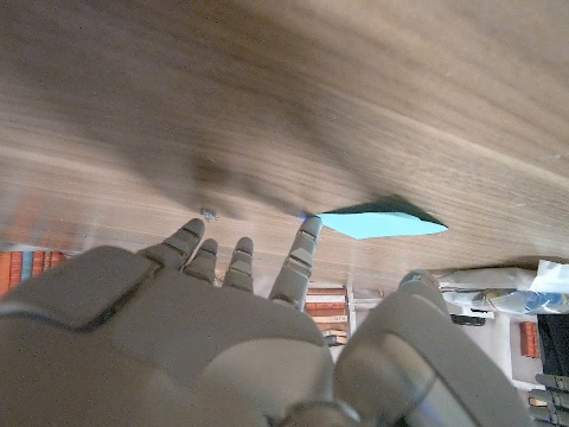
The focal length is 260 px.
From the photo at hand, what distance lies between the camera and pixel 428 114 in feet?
0.30

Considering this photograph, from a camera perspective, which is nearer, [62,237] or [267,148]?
[267,148]

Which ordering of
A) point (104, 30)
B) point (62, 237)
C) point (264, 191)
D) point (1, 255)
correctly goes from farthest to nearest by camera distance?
point (1, 255)
point (62, 237)
point (264, 191)
point (104, 30)

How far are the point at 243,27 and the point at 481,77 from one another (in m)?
0.07

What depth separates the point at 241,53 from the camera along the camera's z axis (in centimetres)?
7.4

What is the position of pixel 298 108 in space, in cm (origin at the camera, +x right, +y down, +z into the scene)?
(0.4, -3.3, 9.3)

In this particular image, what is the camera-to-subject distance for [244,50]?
0.07 metres

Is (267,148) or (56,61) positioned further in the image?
(267,148)

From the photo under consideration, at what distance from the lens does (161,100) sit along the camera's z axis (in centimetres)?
9.4

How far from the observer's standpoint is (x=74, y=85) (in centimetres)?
9.0

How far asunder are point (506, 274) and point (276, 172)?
1.004 ft

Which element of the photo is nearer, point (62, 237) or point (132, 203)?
point (132, 203)

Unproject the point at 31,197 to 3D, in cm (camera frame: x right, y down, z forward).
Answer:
(-21.4, -1.2, 21.2)

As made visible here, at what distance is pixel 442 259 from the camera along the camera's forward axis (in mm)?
305

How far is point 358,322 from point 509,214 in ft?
2.19

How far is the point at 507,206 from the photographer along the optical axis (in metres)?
0.16

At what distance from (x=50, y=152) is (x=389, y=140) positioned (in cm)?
16.9

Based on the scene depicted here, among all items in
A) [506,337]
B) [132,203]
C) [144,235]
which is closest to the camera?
[132,203]

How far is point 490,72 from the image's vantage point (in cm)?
7.5

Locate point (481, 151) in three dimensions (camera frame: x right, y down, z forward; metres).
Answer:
(0.077, -0.022, 0.108)

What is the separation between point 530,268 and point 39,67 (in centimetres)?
43.4

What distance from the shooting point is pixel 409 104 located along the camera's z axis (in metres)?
0.09

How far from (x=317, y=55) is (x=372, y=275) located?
484 millimetres
